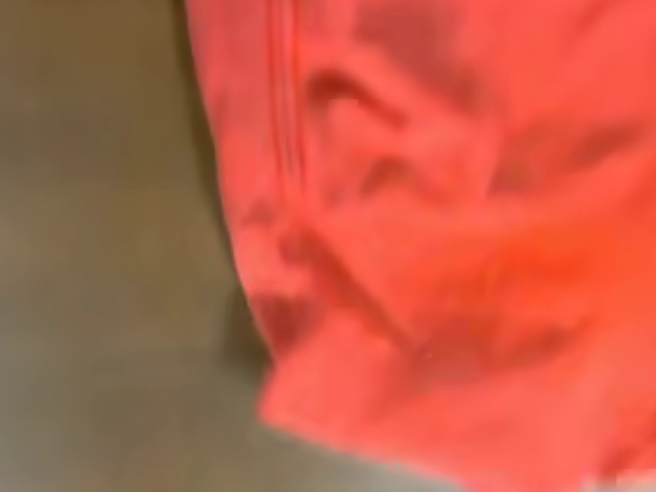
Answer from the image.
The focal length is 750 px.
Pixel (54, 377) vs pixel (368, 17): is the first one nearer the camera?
no
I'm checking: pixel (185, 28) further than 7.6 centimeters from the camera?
yes
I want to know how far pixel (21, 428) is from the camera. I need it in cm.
23.3 centimeters
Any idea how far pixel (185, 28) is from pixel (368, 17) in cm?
4.6 centimeters
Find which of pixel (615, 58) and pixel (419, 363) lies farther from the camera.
pixel (419, 363)
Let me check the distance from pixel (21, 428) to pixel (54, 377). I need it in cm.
2.1 centimeters
